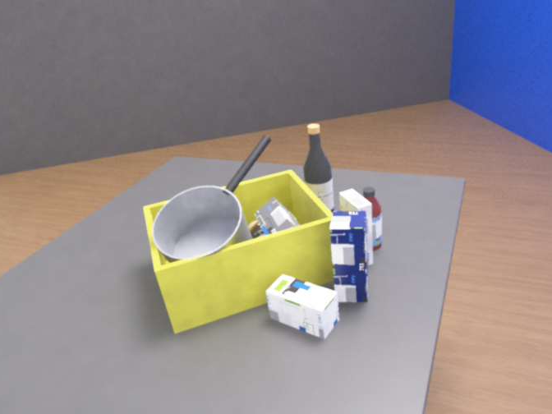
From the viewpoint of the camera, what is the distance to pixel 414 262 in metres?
1.114

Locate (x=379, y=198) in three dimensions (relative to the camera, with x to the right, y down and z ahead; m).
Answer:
(0.323, -0.027, 1.414)

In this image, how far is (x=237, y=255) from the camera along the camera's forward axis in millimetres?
976

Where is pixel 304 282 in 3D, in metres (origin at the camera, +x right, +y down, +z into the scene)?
(0.061, 0.164, 0.981)

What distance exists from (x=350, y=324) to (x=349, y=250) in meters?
0.157

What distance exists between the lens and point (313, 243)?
1027 mm

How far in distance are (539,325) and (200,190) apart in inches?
66.12

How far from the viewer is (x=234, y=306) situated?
1.034 metres

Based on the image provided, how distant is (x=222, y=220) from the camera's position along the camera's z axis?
1147 millimetres

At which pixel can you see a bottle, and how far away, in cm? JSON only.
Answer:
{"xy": [318, 169], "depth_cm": 119.9}

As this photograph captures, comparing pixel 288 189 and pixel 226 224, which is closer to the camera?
pixel 226 224

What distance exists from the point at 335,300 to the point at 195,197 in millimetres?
412

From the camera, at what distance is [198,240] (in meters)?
1.123

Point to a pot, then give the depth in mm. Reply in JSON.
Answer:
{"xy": [204, 218], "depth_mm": 1156}

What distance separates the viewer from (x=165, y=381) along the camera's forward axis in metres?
0.902

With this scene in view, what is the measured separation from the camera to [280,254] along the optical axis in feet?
3.317

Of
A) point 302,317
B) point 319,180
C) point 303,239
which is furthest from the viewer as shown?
point 319,180

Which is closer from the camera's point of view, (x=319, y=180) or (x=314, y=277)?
(x=314, y=277)

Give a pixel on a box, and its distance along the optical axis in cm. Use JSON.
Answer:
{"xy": [303, 305], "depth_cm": 92.4}

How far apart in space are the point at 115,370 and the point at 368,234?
0.619 m
